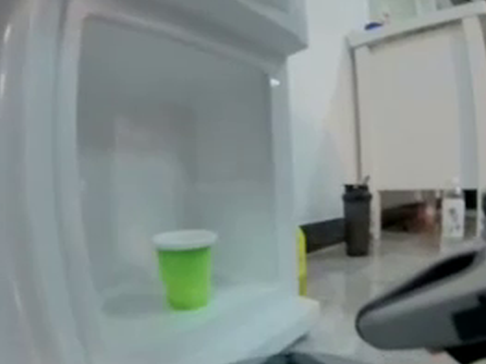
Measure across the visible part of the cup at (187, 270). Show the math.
True size ≈ 5.5 cm
Edge pixels: (159, 270), (211, 270)
Size in pixels = 211 − 159 = 52 px
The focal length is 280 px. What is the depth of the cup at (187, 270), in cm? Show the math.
Distance = focal length × true size ÷ size in pixels = 280 × 5.5 ÷ 52 = 29.6 cm
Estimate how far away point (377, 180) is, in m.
0.969
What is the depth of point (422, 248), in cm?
77.1
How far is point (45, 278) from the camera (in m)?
0.135
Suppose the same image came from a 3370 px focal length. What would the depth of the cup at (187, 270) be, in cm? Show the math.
Distance = focal length × true size ÷ size in pixels = 3370 × 5.5 ÷ 52 = 356.4 cm
